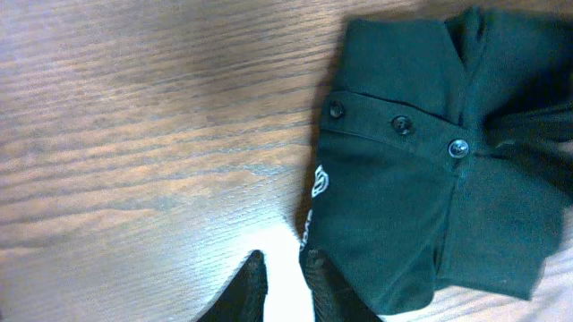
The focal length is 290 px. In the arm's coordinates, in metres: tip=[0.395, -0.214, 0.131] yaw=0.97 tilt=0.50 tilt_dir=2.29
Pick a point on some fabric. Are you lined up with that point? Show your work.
Fabric: pixel (432, 220)
Going straight down, the gripper lands at: (263, 208)
Offset right in the picture ≈ 0.109 m
Offset up in the picture ≈ -0.002 m
Picture right, in the arm's axes = (cos(yaw), sin(yaw)) = (cos(0.97), sin(0.97)) = (0.565, 0.825)
Picture up, in the arm's axes = (-sin(yaw), cos(yaw)) = (-0.825, 0.565)
Move = offset right × picture right + offset up × picture up = 0.109 × (0.565, 0.825) + (-0.002) × (-0.825, 0.565) = (0.063, 0.089) m
Goal = tip + move = (0.395, -0.214) + (0.063, 0.089) = (0.458, -0.125) m
Distance to move = √(0.063² + 0.089²) = 0.109 m
Lined up (within 0.02 m)? 0.109 ≥ 0.02, so no
